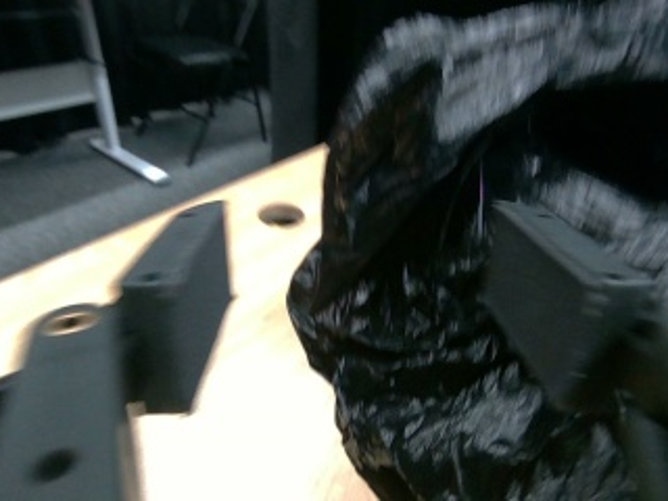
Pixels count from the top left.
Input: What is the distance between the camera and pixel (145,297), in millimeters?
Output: About 73 mm
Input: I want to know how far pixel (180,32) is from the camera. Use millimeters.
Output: About 2049 mm
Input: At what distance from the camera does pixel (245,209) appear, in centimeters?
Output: About 48.7 cm
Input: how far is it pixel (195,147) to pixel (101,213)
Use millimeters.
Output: About 571 mm
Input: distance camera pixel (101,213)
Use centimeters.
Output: About 157.9 cm
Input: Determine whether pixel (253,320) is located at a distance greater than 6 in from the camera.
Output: Yes
